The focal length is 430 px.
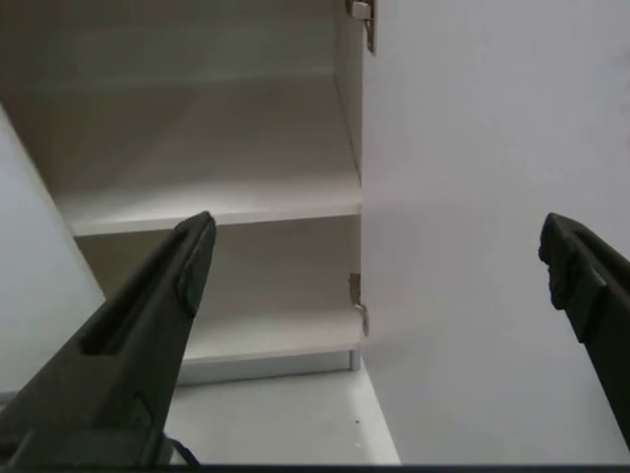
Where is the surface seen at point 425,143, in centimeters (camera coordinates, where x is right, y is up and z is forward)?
(8.3, 6.9, 31.5)

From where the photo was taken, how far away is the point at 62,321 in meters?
0.626

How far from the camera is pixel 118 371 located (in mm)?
74

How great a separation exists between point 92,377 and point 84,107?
0.828 meters

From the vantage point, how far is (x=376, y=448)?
0.683 m

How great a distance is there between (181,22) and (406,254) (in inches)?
25.04

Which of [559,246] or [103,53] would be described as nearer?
[559,246]

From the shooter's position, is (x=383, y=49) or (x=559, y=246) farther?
(x=383, y=49)

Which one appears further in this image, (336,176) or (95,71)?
(95,71)

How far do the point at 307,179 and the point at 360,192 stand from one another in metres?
0.077

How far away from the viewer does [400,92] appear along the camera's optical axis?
34.5 cm

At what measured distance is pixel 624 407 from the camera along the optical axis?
8.2cm

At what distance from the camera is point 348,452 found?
0.685 m

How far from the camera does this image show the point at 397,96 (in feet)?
1.158

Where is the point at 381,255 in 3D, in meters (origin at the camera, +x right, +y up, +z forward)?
(0.076, -0.022, 0.489)

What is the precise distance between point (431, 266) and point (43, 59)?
32.61 inches

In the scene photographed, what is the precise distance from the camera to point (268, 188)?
1.866 feet

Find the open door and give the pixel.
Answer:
(563, 196)
